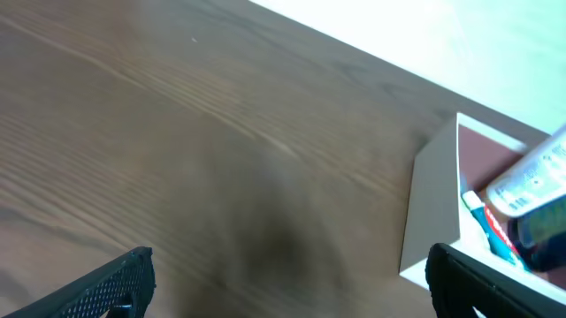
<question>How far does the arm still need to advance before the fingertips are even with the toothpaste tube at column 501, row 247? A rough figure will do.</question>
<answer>Roughly 19 cm.</answer>
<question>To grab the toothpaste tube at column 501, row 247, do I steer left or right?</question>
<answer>Right for the toothpaste tube at column 501, row 247.</answer>
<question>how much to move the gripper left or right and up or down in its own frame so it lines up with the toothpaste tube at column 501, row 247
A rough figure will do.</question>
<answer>It's 26 cm to the right and 17 cm down in the gripper's frame.</answer>
